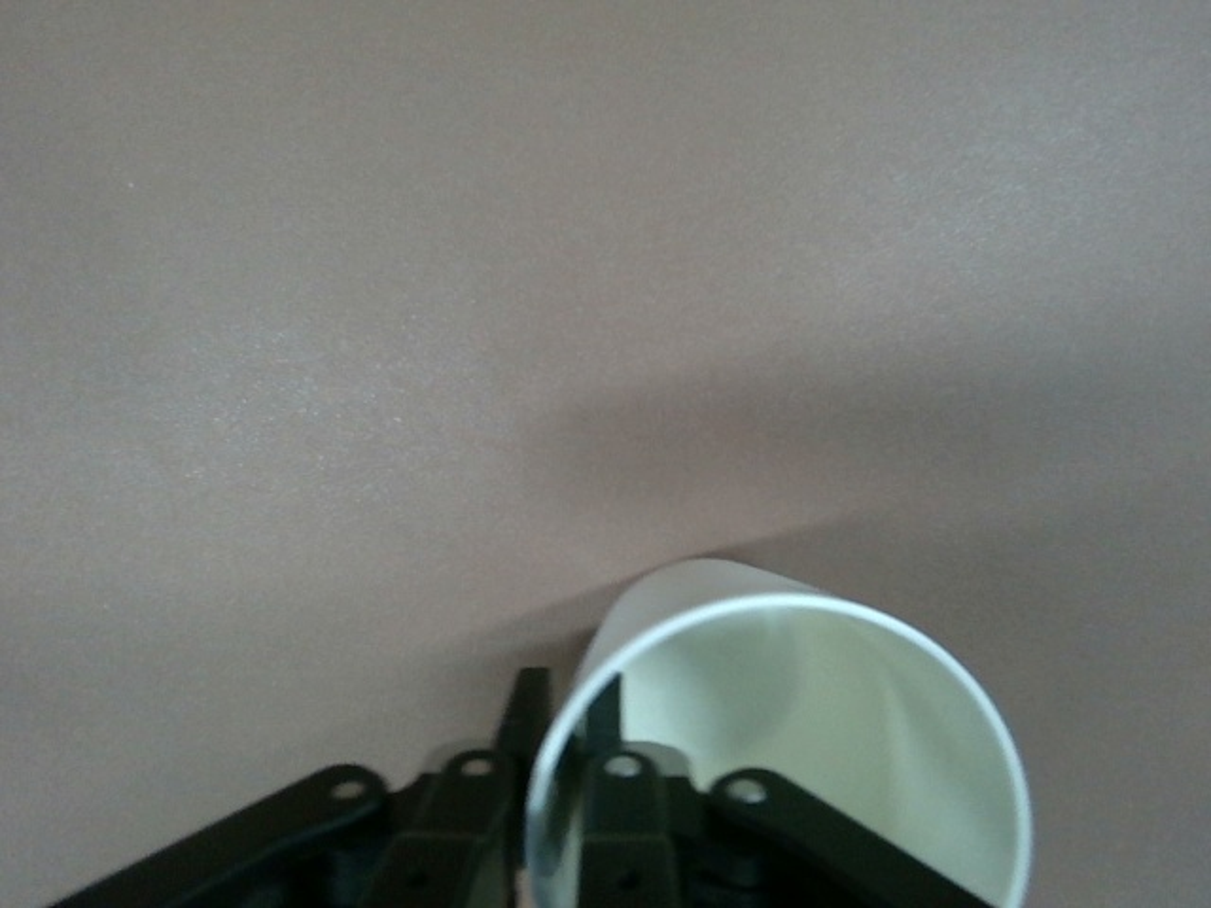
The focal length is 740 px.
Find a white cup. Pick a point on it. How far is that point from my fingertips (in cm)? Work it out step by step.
Where the fingertips would meet: pixel (565, 739), depth ≈ 16.4 cm
White cup: pixel (746, 666), depth ≈ 18.4 cm
Forward = object depth - fingertip depth = 18.4 - 16.4 = 2.0 cm
Right of the fingertips ≈ 4.4 cm
Down from the fingertips ≈ -1.1 cm
Distance = √(forward² + right² + down²) = √(2.0² + 4.4² + (-1.1)²) = 5.0 cm
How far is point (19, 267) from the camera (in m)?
0.186
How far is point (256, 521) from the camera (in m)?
0.190
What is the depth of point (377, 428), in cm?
18.9
